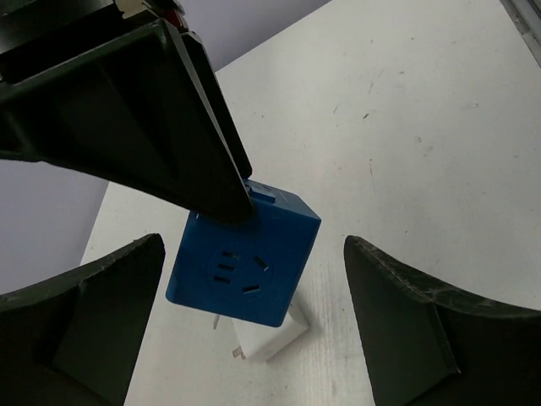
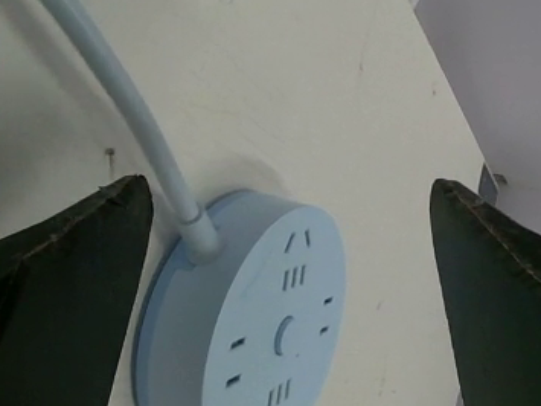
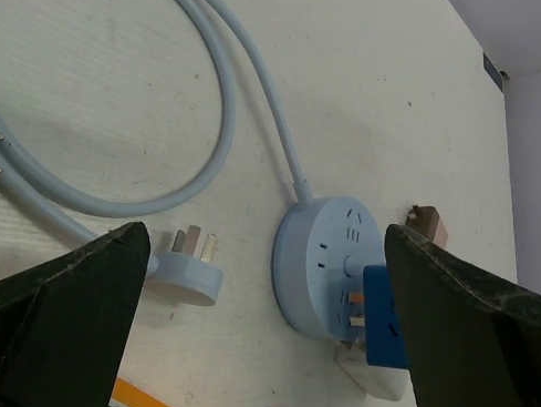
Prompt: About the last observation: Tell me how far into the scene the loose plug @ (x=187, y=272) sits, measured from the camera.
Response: 20.3 cm

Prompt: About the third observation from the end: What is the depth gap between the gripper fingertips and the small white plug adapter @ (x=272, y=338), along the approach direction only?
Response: 1.0 cm

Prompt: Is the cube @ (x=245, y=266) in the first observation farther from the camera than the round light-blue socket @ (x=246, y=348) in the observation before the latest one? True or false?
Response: false

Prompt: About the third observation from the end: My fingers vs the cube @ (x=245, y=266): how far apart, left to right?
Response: left: 0.3 cm

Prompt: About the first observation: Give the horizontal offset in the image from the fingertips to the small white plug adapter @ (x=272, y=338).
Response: right: 1.2 cm

